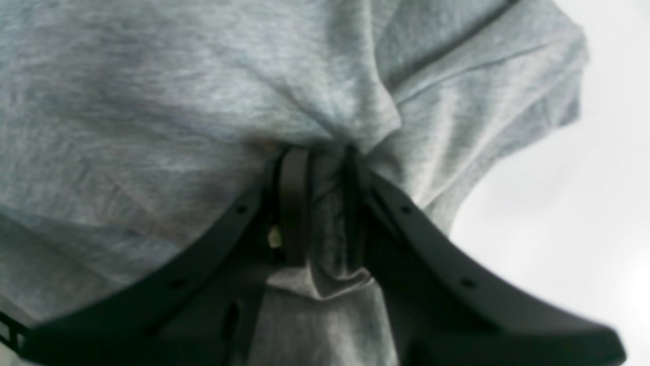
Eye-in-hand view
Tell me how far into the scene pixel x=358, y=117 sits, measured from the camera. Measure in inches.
Its depth is about 4.0 inches.
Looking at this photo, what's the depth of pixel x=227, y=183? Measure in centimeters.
Somewhere near 10.8 centimeters.
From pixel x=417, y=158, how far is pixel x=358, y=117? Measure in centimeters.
I get 2.7 centimeters.
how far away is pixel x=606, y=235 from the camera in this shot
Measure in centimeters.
Looks like 14.7 centimeters.
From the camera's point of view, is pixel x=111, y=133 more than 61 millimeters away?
yep
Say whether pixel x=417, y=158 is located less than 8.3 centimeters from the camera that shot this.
nope
